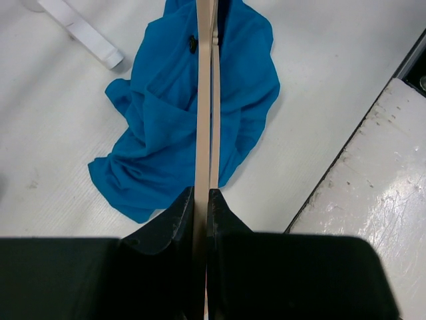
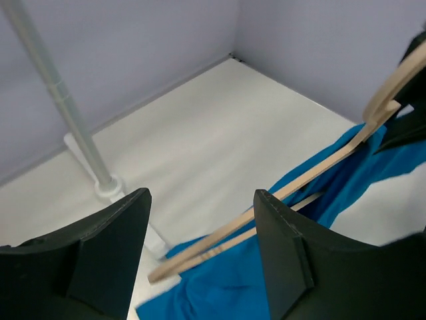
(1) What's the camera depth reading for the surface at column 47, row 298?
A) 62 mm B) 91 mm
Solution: A) 62 mm
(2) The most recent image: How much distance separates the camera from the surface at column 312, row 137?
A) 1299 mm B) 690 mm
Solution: B) 690 mm
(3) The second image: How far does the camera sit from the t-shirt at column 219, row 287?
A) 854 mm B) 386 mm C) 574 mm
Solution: B) 386 mm
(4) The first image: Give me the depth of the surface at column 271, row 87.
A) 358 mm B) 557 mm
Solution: A) 358 mm
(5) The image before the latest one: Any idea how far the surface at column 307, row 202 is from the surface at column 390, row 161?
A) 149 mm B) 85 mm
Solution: A) 149 mm
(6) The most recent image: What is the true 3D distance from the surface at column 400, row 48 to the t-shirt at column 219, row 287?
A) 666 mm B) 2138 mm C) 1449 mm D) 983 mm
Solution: A) 666 mm
